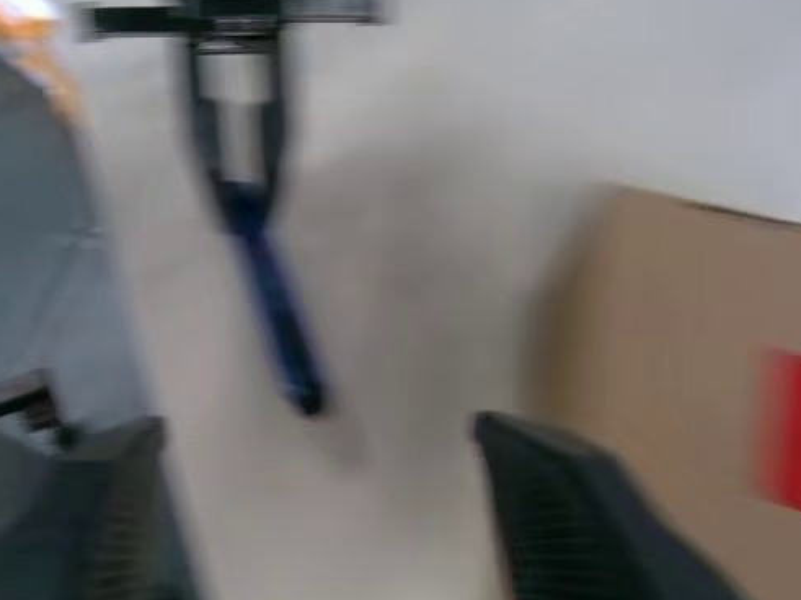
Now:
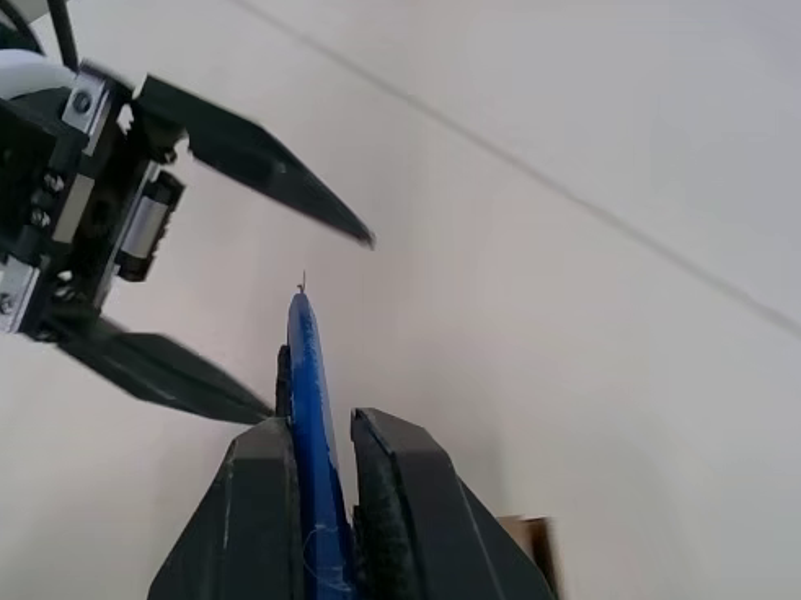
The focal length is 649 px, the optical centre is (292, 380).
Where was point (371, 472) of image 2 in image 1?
on the gripper
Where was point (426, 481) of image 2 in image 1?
on the gripper
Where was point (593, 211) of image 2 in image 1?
out of view
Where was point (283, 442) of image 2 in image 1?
on the gripper
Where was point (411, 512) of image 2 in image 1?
on the gripper
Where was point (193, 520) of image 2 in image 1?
on the gripper
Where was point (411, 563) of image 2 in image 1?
on the gripper
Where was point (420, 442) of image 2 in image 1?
on the gripper
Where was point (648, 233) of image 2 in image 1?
out of view
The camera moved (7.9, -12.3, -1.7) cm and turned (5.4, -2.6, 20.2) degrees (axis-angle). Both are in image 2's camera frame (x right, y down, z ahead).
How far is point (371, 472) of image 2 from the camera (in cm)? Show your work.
Match in image 1: it moves with the camera, so can't triangulate
Estimated depth: about 8.0 cm
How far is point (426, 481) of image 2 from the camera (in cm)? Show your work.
Match in image 1: it moves with the camera, so can't triangulate
Estimated depth: about 7.3 cm
